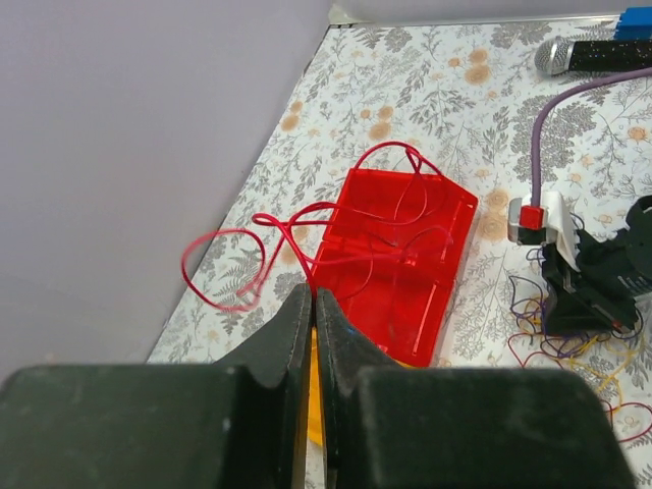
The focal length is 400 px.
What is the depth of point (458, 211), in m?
0.530
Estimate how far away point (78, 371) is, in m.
0.034
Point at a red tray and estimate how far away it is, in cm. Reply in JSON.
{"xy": [399, 308], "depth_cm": 55.5}
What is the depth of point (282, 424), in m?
0.051
